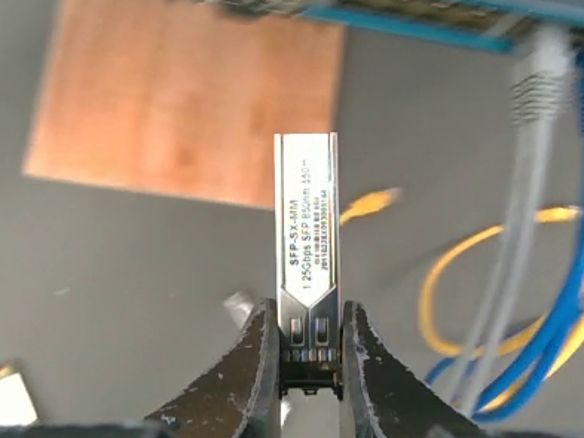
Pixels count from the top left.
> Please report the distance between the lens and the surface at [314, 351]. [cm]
around 12.3 cm
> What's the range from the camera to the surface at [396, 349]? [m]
around 0.456 m
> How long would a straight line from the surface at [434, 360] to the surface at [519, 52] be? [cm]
around 30.7 cm
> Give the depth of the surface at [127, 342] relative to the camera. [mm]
around 439 mm
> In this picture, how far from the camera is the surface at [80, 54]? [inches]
around 18.1 in
